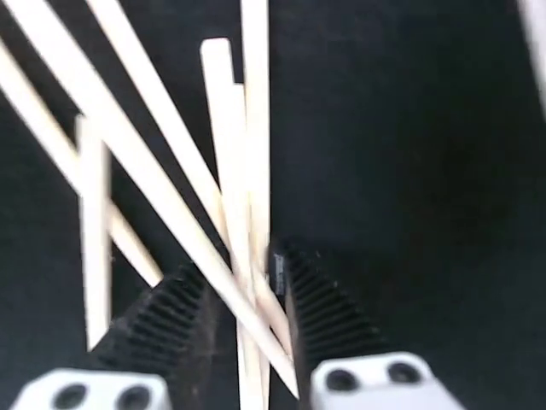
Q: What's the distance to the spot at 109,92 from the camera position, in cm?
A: The spot at 109,92 sits about 10.5 centimeters away.
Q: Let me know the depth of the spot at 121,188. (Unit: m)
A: Estimated at 0.116 meters.
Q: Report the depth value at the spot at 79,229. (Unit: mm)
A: 119 millimeters.
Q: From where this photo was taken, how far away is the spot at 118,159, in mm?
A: That's 112 millimeters.
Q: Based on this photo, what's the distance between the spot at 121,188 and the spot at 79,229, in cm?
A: 1.9 centimeters or so.
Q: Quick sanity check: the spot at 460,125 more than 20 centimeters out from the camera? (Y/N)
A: N
